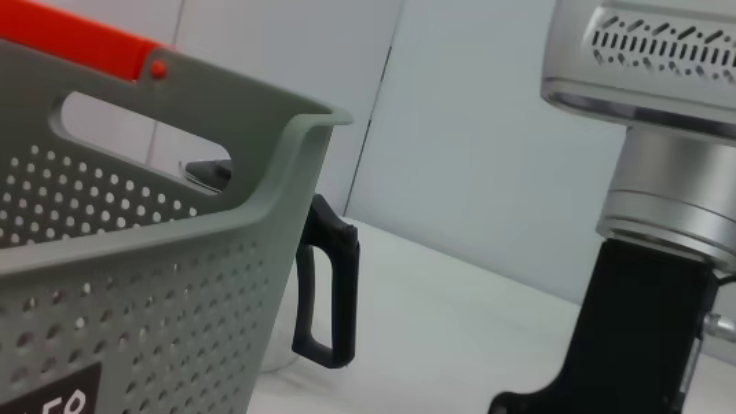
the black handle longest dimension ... 99 millimeters
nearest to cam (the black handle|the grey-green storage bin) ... the grey-green storage bin
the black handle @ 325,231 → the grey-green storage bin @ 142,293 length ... 243 millimeters
